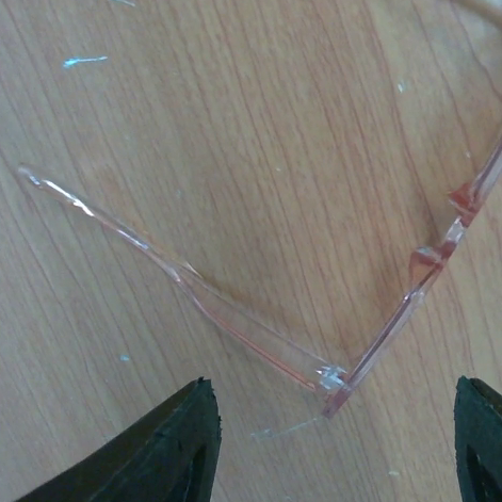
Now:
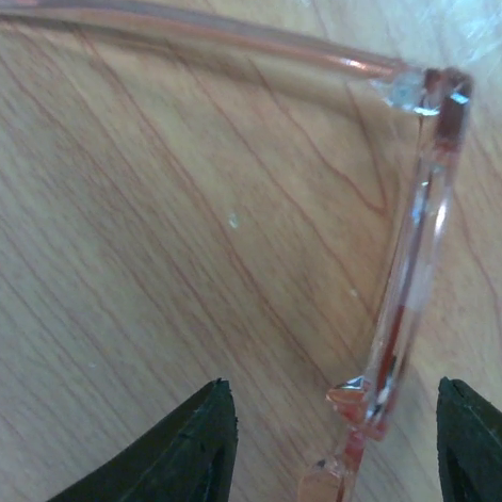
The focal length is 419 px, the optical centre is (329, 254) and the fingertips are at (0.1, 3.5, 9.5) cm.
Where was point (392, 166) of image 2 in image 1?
out of view
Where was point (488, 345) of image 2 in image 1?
out of view
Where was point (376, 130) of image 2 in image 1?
out of view
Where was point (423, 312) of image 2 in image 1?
out of view
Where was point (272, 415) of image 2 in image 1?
[387, 235]
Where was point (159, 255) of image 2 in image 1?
[345, 98]
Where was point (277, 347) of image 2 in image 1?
[404, 183]
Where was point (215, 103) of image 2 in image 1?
[413, 2]
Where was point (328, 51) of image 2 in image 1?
out of view
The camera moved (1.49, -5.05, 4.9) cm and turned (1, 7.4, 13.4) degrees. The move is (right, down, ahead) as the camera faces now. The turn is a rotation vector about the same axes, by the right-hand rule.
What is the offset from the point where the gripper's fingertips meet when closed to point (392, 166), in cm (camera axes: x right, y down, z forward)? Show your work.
Match in image 1: out of view, so can't triangulate
Estimated depth ≈ 9.6 cm
Right of the camera = (x - centre x) · depth / focal length = (392 - 329) · 9.6 / 419 = 1.4 cm
Down from the camera = (y - centre y) · depth / focal length = (166 - 254) · 9.6 / 419 = -2.0 cm
From the fingertips = (right, down, depth) - fingertips = (1.4, -2.0, 9.6) - (0.1, 3.5, 9.5) = (1.3, -5.5, 0.1) cm
Would the fingertips close on that exact spot? no
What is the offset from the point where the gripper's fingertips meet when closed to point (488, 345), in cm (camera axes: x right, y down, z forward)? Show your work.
Match in image 1: out of view, so can't triangulate
Estimated depth ≈ 10.9 cm
Right of the camera = (x - centre x) · depth / focal length = (488 - 329) · 10.9 / 419 = 4.1 cm
Down from the camera = (y - centre y) · depth / focal length = (345 - 254) · 10.9 / 419 = 2.4 cm
From the fingertips = (right, down, depth) - fingertips = (4.1, 2.4, 10.9) - (0.1, 3.5, 9.5) = (4.0, -1.1, 1.4) cm
Would the fingertips close on that exact spot? no
